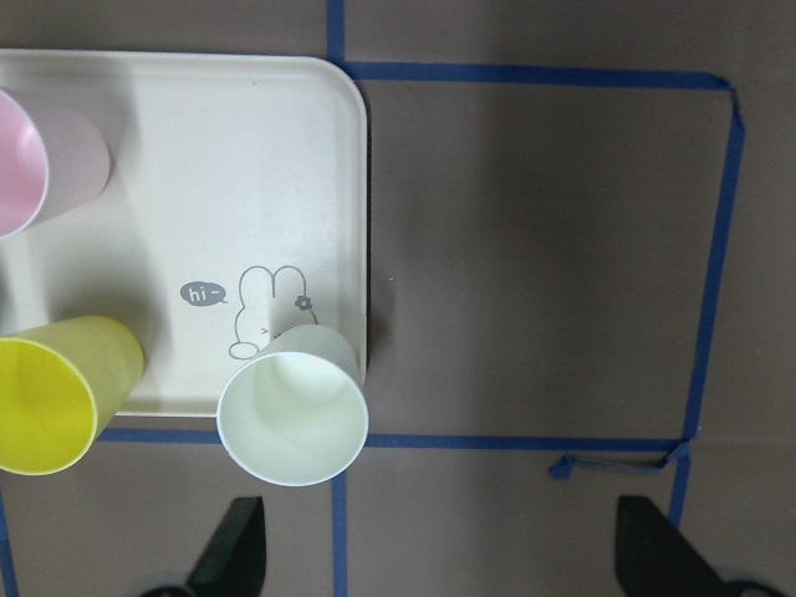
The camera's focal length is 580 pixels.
Suppose a hand presses on the camera-view left side of the white cup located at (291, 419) and shoves it sideways; will the white cup go toward the gripper or away from the gripper?
toward the gripper

From the camera's point of view, which way should the gripper move to get away from the white cup, left or right?
right

